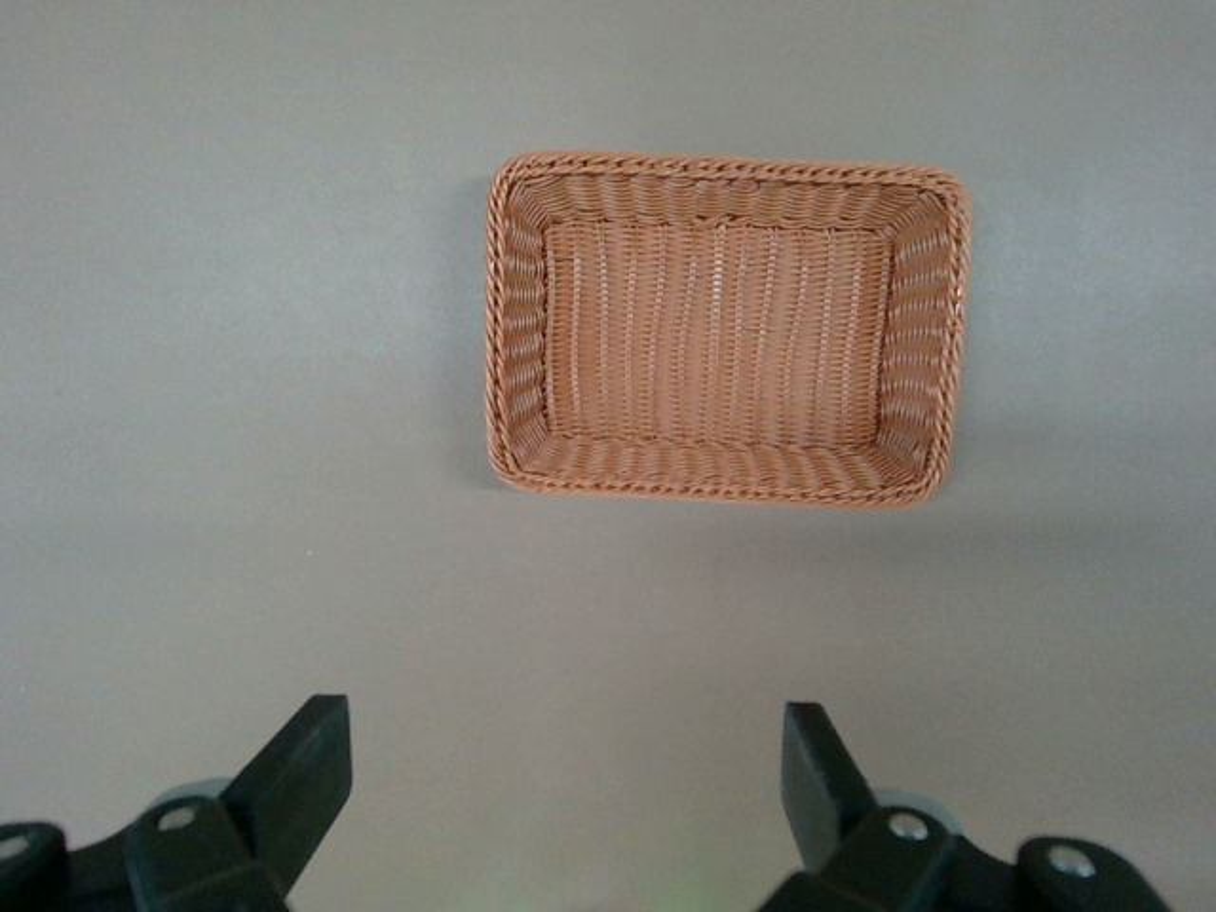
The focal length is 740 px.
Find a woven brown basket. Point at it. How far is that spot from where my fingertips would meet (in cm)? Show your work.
Where the fingertips would meet: pixel (567, 742), depth ≈ 16.4 cm
Woven brown basket: pixel (715, 327), depth ≈ 59.2 cm
Ahead = object depth - fingertip depth = 59.2 - 16.4 = 42.8 cm
Right of the fingertips ≈ 9.2 cm
Down from the fingertips ≈ -17.2 cm
Distance = √(ahead² + right² + down²) = √(42.8² + 9.2² + (-17.2)²) = 47.0 cm
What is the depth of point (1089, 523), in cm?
61.5
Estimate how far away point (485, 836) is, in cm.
67.1
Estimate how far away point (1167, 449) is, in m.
0.604
